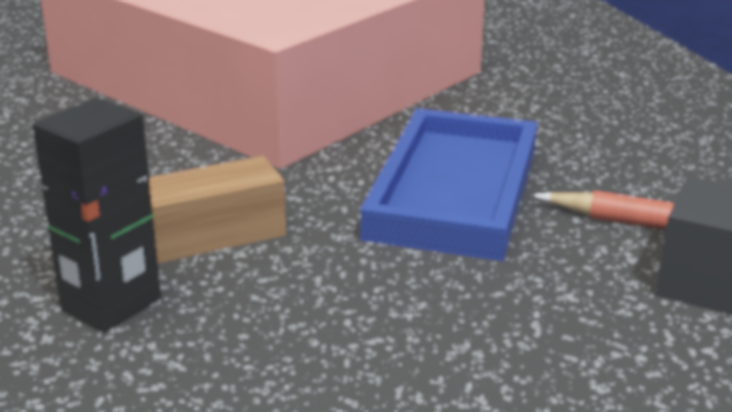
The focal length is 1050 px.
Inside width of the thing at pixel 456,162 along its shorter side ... 1.6 inches
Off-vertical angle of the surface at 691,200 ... 90 deg
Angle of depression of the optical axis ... 29 deg
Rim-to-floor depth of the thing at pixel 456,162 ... 0.3 inches
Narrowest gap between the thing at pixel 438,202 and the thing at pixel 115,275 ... 2.9 inches
